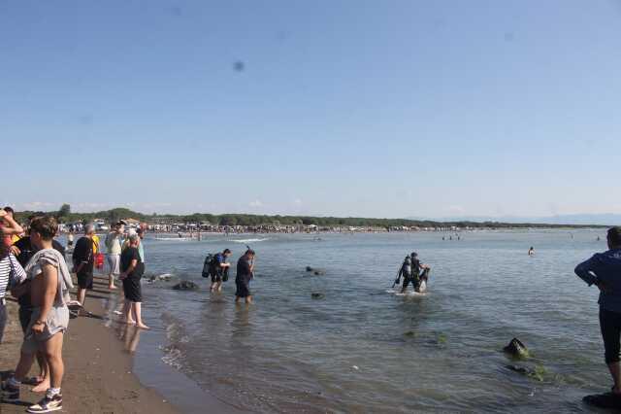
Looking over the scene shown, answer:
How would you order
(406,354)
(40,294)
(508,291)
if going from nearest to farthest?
(40,294), (406,354), (508,291)

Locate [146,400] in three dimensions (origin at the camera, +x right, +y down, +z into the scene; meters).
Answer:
(-2.01, 2.36, 5.60)

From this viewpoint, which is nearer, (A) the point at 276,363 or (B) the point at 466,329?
(A) the point at 276,363

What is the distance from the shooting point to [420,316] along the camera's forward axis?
13.3 meters

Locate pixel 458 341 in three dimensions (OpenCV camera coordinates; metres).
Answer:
(3.32, 3.01, 10.28)

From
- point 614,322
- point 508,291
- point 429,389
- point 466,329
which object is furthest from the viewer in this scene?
point 508,291

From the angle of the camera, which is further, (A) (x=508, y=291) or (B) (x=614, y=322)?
(A) (x=508, y=291)

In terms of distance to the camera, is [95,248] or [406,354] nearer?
[406,354]

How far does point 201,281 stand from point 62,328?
677 inches

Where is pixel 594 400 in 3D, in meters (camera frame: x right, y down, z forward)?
(4.01, 2.74, 6.49)

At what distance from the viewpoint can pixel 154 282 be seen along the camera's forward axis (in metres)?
20.5

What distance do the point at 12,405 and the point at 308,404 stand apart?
3.44m

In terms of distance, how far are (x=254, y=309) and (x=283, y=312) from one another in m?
0.89

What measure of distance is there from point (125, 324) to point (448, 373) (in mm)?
6925

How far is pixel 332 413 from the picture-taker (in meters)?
5.91

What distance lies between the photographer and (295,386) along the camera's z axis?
22.7ft

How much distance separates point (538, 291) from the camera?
62.3ft

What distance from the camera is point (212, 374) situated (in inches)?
285

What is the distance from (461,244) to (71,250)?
55074 mm

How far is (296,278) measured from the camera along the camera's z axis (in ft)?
78.3

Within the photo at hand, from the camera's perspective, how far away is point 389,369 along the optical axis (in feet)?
26.2

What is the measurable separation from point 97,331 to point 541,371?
8.35m

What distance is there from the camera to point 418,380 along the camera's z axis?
748cm
